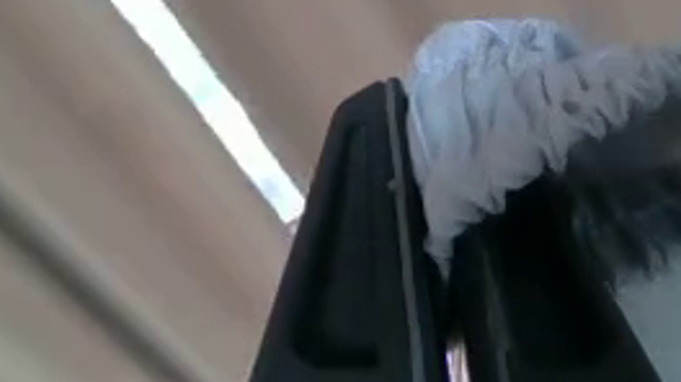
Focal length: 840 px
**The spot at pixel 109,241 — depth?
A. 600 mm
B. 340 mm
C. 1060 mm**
C

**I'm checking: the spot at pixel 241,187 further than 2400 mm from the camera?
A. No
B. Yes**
A

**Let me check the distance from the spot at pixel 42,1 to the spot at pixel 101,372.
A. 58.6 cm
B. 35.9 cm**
A

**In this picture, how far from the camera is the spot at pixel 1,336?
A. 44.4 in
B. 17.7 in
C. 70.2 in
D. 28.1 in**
A

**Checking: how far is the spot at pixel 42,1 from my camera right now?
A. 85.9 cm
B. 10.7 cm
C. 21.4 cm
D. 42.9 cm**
A

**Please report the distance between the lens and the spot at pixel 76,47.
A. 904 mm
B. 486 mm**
A

